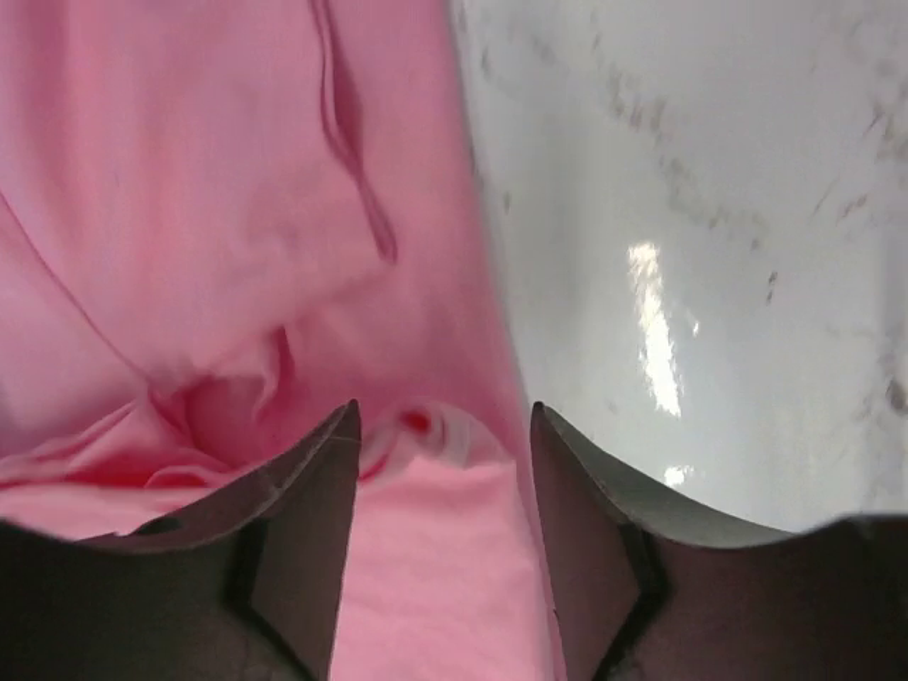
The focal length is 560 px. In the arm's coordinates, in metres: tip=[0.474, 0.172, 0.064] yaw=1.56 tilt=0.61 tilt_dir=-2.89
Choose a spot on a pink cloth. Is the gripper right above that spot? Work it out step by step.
Pink cloth: at (244, 240)
Where the gripper would land: (469, 363)
Offset right in the image: about -0.079 m
Offset up in the image: about 0.042 m
Image right, in the arm's axes = (cos(yaw), sin(yaw)) = (cos(1.56), sin(1.56)) = (0.011, 1.000)
Image up, in the arm's axes = (-sin(yaw), cos(yaw)) = (-1.000, 0.011)
Move = offset right * image right + offset up * image up = -0.079 * (0.011, 1.000) + 0.042 * (-1.000, 0.011) = (-0.043, -0.079) m
New position = tip + move = (0.474, 0.172) + (-0.043, -0.079) = (0.431, 0.093) m
Length of the move = sqrt((-0.043)^2 + (-0.079)^2) = 0.090 m
Lined up (within 0.02 m)? 0.090 >= 0.02, so no
